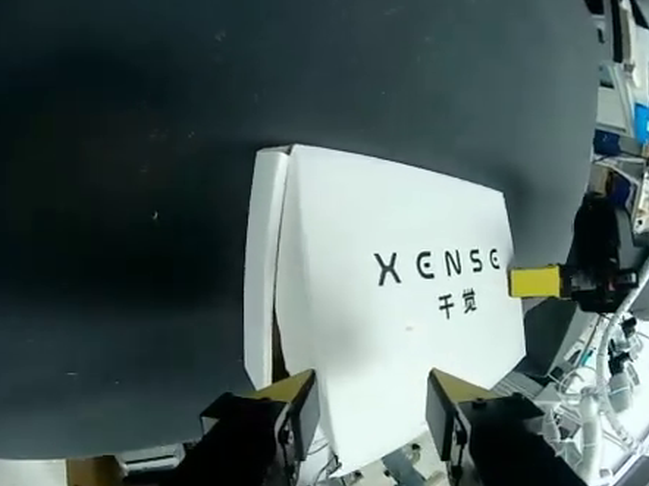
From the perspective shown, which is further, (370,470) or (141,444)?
(370,470)

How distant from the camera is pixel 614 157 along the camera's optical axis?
2.360 m

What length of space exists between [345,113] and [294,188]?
0.084m

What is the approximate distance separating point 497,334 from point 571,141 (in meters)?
0.431

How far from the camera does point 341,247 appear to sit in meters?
0.129

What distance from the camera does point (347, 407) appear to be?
0.121m

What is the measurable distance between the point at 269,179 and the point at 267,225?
0.79 inches

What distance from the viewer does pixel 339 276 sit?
0.127 m

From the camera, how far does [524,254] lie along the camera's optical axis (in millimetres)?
381

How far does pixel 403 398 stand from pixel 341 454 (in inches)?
1.68

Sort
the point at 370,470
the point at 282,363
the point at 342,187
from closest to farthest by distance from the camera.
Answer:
the point at 342,187 < the point at 282,363 < the point at 370,470

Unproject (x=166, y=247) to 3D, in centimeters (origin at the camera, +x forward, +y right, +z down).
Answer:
(15.1, -8.5, 0.1)

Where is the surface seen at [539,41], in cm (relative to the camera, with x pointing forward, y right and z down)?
(26.3, 25.8, -27.1)

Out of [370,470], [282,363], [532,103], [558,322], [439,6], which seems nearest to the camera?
[282,363]

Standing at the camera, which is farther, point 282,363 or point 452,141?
point 452,141

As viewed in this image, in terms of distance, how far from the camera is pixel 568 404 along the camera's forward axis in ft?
4.152

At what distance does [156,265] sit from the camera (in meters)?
0.150

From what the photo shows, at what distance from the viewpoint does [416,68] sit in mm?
195

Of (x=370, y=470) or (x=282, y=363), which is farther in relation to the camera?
(x=370, y=470)

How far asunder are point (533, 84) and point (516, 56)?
57 millimetres

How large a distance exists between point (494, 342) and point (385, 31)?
0.234 meters

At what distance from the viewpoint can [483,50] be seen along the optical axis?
22.1 cm

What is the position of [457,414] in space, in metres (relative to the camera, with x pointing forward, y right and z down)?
(0.072, 0.036, 0.049)
